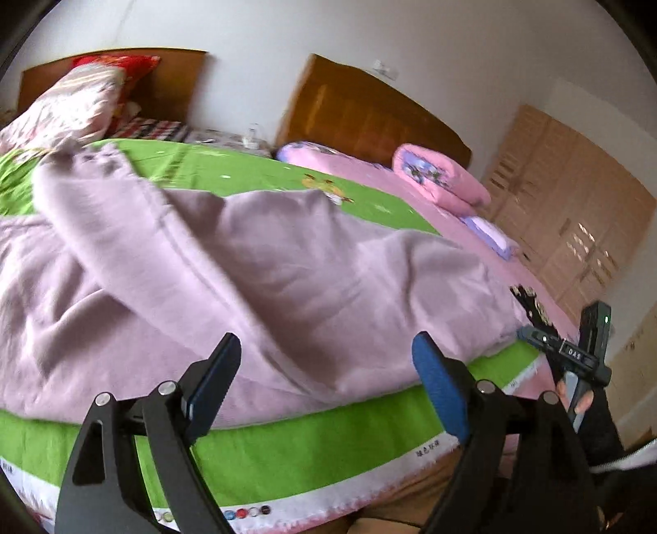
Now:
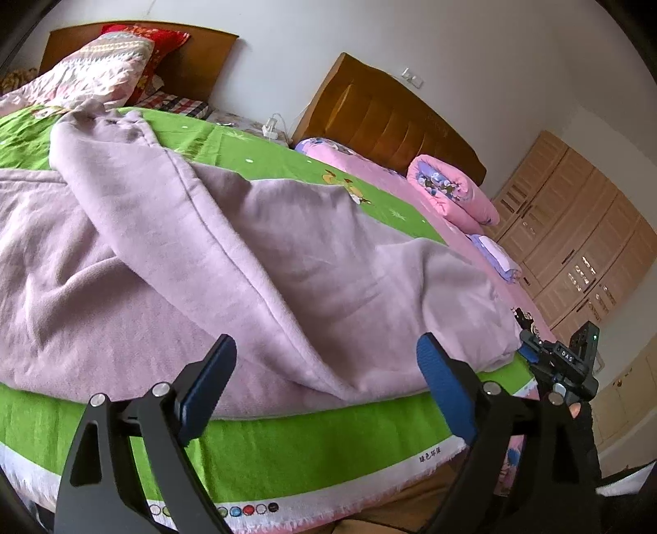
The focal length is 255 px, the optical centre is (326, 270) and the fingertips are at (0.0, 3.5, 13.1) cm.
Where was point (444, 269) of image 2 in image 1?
[431, 257]
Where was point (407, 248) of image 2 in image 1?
[390, 242]
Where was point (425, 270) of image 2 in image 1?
[410, 261]
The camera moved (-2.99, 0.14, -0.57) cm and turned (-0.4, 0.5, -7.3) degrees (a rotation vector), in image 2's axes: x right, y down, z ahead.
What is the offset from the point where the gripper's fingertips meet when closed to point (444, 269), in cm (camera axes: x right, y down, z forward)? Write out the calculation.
Same point in image 1: (431, 257)
Lens distortion: too large to triangulate
Depth ≈ 32.5 cm
Right of the camera ≈ 16.2 cm
Down from the camera ≈ -0.2 cm
Offset = (right, down, depth) - fingertips = (16.2, -0.2, 32.5) - (0.0, 3.5, 13.1) = (16.2, -3.7, 19.4) cm
If I closed now, would that point be between the fingertips? no
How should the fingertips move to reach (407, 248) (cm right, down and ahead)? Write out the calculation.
Same point in image 1: (390, 242)
Lens distortion: too large to triangulate
Depth ≈ 31.5 cm
Right of the camera ≈ 10.5 cm
Down from the camera ≈ -2.8 cm
Offset = (right, down, depth) - fingertips = (10.5, -2.8, 31.5) - (0.0, 3.5, 13.1) = (10.5, -6.3, 18.4) cm
If I closed now, would that point be between the fingertips? no
